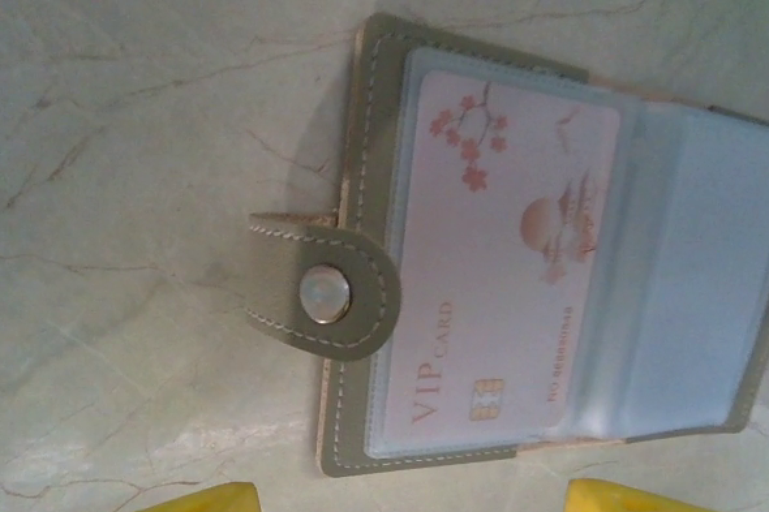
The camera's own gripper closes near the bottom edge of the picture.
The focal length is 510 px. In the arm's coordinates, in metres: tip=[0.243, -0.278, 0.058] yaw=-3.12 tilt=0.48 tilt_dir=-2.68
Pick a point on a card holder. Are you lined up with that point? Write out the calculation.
Card holder: pixel (528, 220)
Spot straight below the gripper: (349, 430)
Error right in the picture ~ 0.046 m
Error up in the picture ~ 0.047 m
Picture right, in the arm's axes = (cos(yaw), sin(yaw)) = (cos(-3.12), sin(-3.12)) = (-1.000, -0.022)
Picture up, in the arm's axes = (-sin(yaw), cos(yaw)) = (0.022, -1.000)
Move = error right * picture right + error up * picture up = 0.046 * (-1.000, -0.022) + 0.047 * (0.022, -1.000) = (-0.045, -0.048) m
New position = tip + move = (0.243, -0.278) + (-0.045, -0.048) = (0.198, -0.326) m
Distance to move = sqrt((-0.045)**2 + (-0.048)**2) = 0.066 m
Lined up (within 0.02 m)? 0.066 >= 0.02, so no
